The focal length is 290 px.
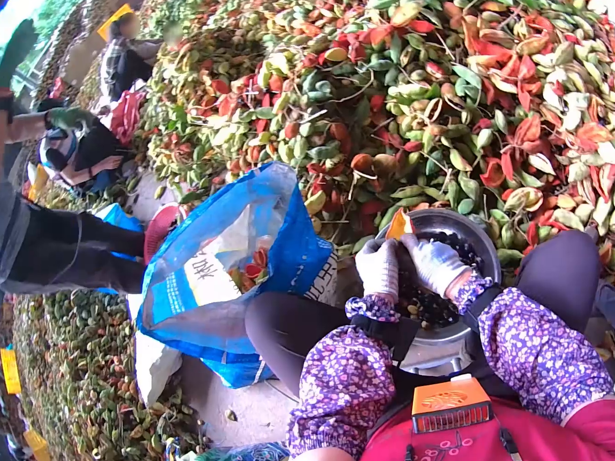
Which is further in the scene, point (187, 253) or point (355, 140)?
point (355, 140)

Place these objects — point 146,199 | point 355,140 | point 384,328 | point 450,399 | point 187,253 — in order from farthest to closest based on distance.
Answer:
point 146,199, point 355,140, point 187,253, point 384,328, point 450,399

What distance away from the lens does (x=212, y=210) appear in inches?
21.02

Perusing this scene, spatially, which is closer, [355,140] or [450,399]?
[450,399]

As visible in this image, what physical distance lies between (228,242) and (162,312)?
1.172 ft

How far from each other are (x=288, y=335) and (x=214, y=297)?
23.4 cm

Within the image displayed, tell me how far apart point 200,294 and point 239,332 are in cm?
12.6

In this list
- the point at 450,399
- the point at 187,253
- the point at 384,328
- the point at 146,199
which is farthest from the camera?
the point at 146,199

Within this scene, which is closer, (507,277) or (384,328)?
(384,328)

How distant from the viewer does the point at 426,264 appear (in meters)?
0.419

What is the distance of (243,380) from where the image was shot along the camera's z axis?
838 millimetres

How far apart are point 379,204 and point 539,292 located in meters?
0.544

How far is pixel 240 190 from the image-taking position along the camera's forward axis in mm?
578

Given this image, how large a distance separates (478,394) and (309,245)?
1.302 feet

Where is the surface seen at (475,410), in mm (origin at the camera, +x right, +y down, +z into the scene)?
(157, 179, 202)

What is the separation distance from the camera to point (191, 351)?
0.492 m

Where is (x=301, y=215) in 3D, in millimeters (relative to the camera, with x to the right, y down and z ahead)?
(-12, -28, 547)

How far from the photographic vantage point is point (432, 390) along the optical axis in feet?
0.944

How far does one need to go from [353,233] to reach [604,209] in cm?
76.9

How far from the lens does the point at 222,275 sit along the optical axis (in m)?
0.660

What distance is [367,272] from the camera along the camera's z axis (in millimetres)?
452

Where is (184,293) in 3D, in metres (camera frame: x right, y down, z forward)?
(-0.278, 0.130, 0.577)

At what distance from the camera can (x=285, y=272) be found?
528 mm
